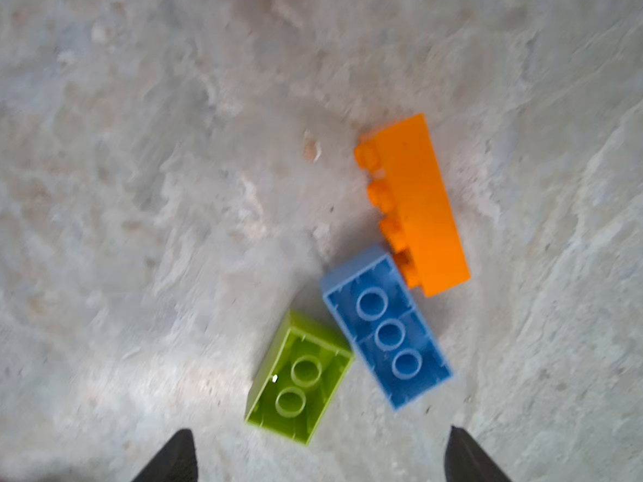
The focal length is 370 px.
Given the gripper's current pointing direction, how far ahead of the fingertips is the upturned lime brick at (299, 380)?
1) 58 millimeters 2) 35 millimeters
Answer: 1
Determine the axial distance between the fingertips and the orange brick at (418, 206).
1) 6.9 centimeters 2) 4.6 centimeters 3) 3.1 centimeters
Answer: 1
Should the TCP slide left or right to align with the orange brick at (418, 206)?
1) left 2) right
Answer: 2
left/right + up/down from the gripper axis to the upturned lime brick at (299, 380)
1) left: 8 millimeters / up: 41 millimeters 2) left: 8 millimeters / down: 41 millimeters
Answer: 2
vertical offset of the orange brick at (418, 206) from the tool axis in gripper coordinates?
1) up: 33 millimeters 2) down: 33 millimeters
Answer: 1
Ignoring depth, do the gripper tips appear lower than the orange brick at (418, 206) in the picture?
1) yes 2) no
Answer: 1
